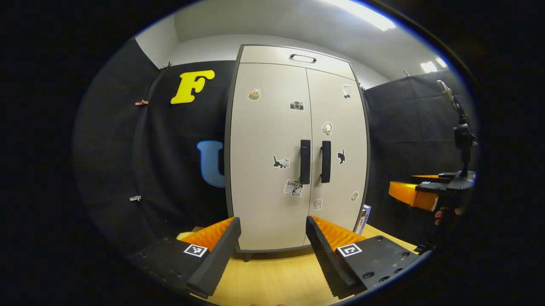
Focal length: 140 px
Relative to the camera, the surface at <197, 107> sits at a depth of 719 mm.
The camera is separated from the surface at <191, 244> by 68 mm.
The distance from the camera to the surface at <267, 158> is 405 mm.
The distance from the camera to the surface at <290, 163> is 414 mm.
